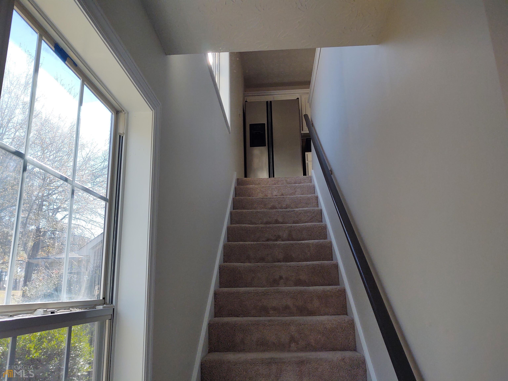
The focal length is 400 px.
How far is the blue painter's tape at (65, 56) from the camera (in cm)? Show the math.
Edges: (55, 43), (76, 67)
Real size ≈ 9.6 cm
Apparent size = √((76 - 55)² + (67 - 43)²) = 32 px
Distance from the camera = focal length · real size / apparent size = 400 · 9.6 / 32 = 120.0 cm
